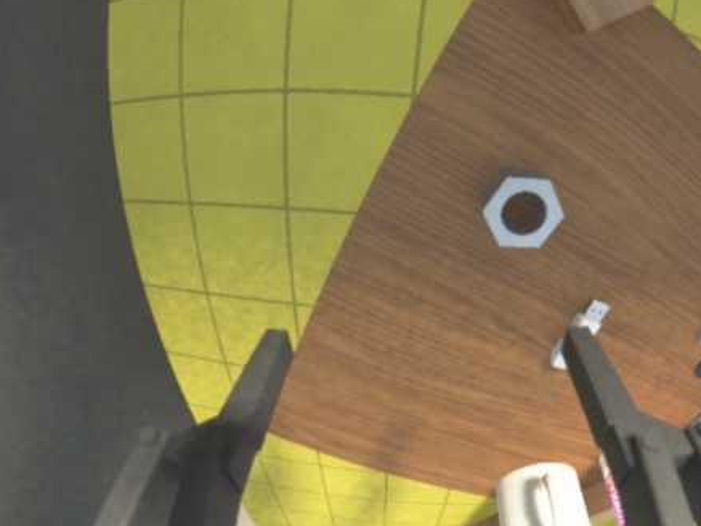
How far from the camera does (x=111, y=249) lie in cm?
32.8

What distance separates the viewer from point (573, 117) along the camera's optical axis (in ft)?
0.47

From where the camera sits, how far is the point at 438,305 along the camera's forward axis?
0.20 m

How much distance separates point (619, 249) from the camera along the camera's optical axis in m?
0.17

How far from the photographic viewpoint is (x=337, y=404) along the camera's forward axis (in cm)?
25.8

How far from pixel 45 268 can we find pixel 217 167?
0.19 meters

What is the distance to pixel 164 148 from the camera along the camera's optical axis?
18.8cm

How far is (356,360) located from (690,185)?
8.52 inches

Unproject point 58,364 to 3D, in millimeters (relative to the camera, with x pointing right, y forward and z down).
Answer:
(-250, 259, 80)

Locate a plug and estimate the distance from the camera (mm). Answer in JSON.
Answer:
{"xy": [581, 318], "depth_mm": 183}

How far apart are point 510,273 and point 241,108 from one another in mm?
157

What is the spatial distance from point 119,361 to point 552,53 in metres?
0.42

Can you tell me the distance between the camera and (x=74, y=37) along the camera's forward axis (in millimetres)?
225

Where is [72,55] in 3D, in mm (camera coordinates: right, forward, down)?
(-233, 231, -161)

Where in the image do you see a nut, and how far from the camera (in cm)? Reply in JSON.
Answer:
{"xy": [530, 225], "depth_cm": 16.3}

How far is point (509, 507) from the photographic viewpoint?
0.25 meters
